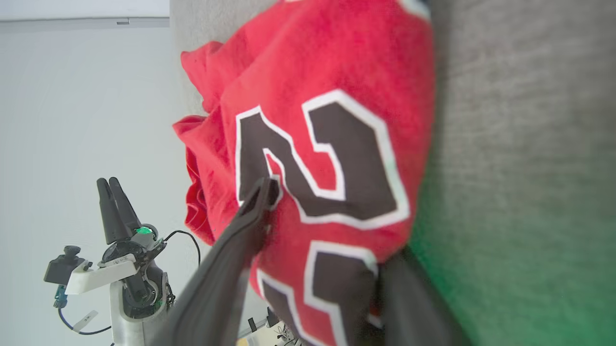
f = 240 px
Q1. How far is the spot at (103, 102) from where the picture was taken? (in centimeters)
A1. 75.0 cm

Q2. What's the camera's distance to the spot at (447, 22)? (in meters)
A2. 0.051 m

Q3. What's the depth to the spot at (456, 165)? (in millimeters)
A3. 60 mm

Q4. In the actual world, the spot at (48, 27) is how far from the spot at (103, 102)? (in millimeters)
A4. 256 mm

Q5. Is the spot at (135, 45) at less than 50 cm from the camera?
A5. no

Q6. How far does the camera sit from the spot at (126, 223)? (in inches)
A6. 11.8 in

